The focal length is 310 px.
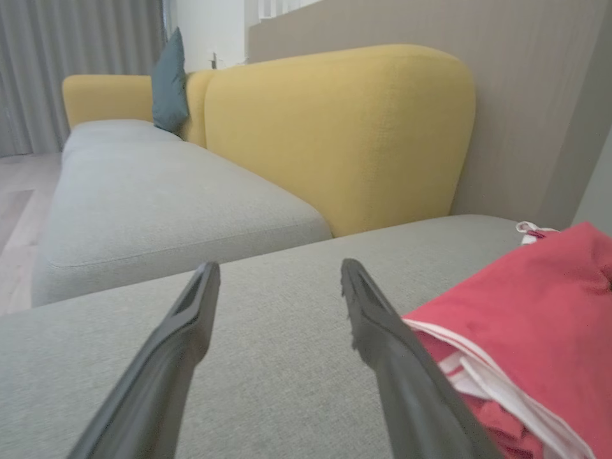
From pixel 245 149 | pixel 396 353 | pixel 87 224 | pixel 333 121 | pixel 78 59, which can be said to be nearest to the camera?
pixel 396 353

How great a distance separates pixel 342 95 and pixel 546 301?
1.828 feet

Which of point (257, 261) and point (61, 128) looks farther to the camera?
point (61, 128)

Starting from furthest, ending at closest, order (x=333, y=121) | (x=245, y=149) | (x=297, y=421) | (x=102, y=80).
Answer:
(x=102, y=80) → (x=245, y=149) → (x=333, y=121) → (x=297, y=421)

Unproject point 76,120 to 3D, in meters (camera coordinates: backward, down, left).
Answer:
(-2.203, -0.827, 1.730)

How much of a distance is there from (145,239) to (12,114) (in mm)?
3356

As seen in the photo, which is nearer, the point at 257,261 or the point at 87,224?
the point at 257,261

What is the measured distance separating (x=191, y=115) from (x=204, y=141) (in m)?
0.202

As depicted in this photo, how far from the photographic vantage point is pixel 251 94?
1032 mm

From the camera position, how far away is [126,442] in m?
0.047

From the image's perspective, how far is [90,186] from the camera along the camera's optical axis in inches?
27.70

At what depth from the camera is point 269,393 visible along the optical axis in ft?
0.693

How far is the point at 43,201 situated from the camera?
157.6 cm

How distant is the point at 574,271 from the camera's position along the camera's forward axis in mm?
262

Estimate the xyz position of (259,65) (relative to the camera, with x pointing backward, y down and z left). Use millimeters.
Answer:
(-1065, -556, 160)

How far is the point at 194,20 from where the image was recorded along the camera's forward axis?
229.3cm

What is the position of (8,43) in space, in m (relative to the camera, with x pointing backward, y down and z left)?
(-2.401, -1.613, 2.546)

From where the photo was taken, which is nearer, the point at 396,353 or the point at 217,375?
the point at 396,353

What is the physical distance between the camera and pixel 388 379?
73 millimetres

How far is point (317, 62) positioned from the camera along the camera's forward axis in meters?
0.783

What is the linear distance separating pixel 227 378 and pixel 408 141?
1.879ft

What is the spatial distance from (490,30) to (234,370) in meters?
0.845

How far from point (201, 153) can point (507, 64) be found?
0.922m
